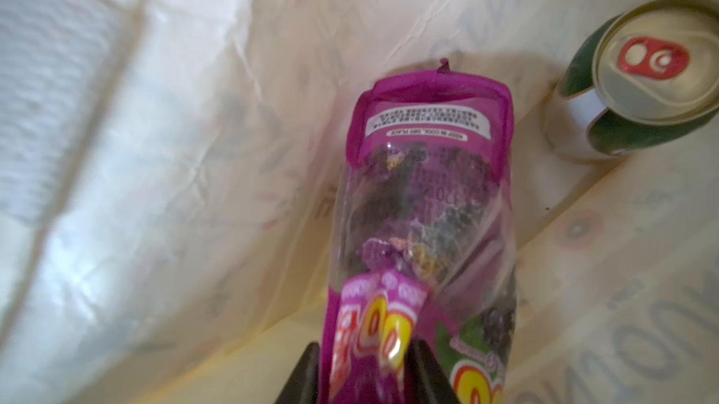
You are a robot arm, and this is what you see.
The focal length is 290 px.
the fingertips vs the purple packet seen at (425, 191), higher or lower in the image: lower
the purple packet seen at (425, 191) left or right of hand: right
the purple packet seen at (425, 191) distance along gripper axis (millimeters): 26
